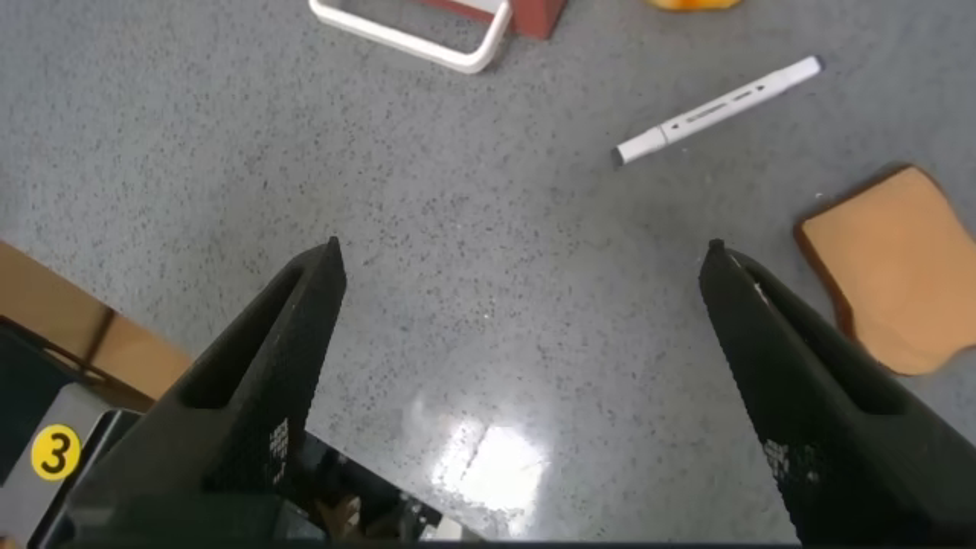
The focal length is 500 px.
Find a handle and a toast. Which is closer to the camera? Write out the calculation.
Handle: at (406, 41), depth ≈ 34.9 cm
Toast: at (902, 267), depth ≈ 30.5 cm
Comparison: 30.5 < 34.9
Closer: toast
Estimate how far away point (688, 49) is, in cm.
35.8
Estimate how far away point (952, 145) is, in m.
0.32
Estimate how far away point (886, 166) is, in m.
0.33
